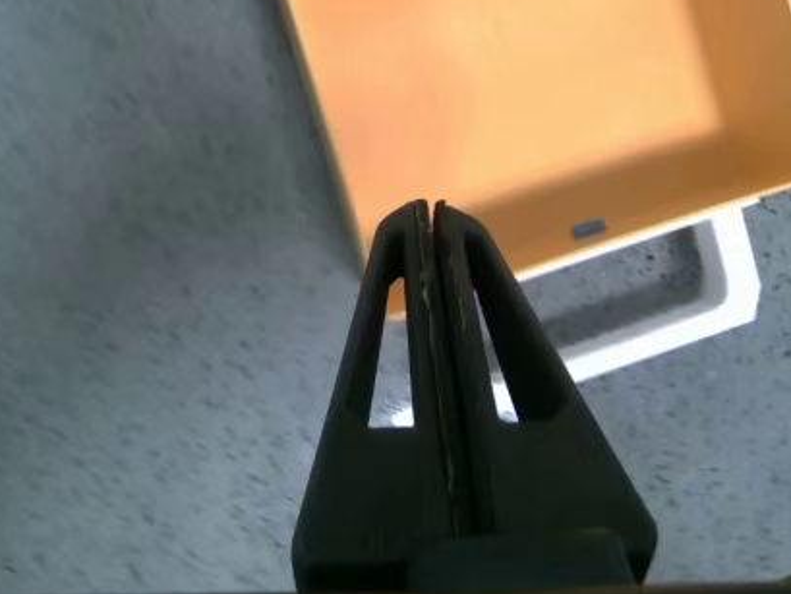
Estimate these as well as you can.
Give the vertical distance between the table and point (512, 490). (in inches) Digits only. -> 8.3
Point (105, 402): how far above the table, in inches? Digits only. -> 0.0
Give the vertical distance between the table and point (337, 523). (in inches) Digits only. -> 8.2
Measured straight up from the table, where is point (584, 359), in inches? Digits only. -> 0.9
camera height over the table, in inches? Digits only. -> 11.4
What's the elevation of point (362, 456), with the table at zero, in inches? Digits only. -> 7.9
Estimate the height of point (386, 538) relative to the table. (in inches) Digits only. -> 8.3
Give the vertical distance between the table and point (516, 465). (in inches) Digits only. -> 8.2
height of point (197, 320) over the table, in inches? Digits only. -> 0.0
